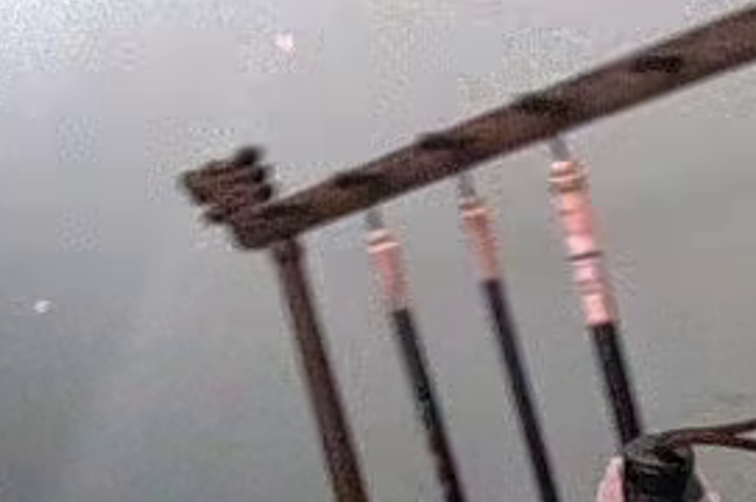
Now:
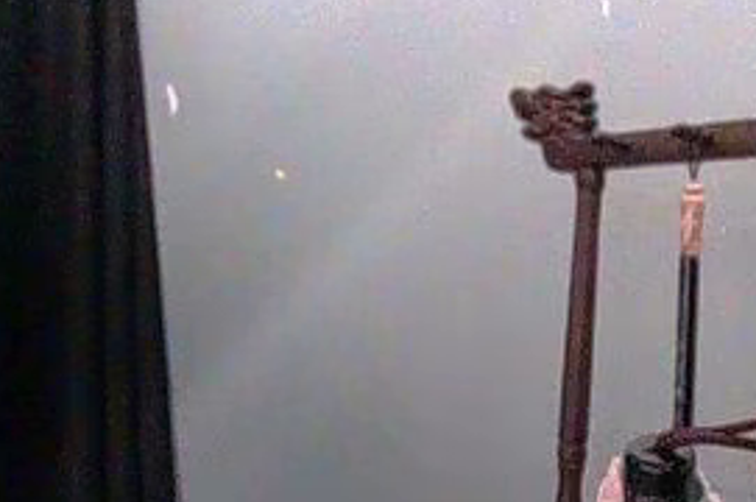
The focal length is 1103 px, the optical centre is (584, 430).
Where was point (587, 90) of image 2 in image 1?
[253, 155]
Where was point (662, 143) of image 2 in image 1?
[332, 196]
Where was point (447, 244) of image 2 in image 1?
[220, 334]
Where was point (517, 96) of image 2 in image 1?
[189, 180]
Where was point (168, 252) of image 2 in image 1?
out of view
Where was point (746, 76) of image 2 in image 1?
[442, 78]
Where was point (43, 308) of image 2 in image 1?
out of view
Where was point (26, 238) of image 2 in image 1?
out of view
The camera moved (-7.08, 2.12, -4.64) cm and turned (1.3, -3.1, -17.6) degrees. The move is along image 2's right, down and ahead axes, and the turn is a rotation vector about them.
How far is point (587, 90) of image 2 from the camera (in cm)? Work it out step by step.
Same point in image 1: (253, 155)
Lens distortion: small
Corrected for the turn = (253, 155) rotated by (-1.3, 3.1, 17.6) degrees = (410, 108)
Shift in x = 410 − 587 = -177 px
Pixels from centre = 410 − 584 = -174 px
Depth = (focal length × move right − pixels from centre × move ahead) / shift = (1103 × (-7.08) − (-174) × (-4.64)) / (-177) = (-7809.24 − 807.36) / (-177) = -8616.6 / (-177) = 48.7 cm
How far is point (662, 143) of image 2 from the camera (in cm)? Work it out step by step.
Same point in image 1: (332, 196)
Lens distortion: small
Corrected for the turn = (332, 196) rotated by (-1.3, 3.1, 17.6) degrees = (472, 168)
Shift in x = 472 − 662 = -190 px
Pixels from centre = 472 − 584 = -112 px
Depth = (focal length × move right − pixels from centre × move ahead) / shift = (1103 × (-7.08) − (-112) × (-4.64)) / (-190) = (-7809.24 − 519.68) / (-190) = -8328.92 / (-190) = 43.8 cm
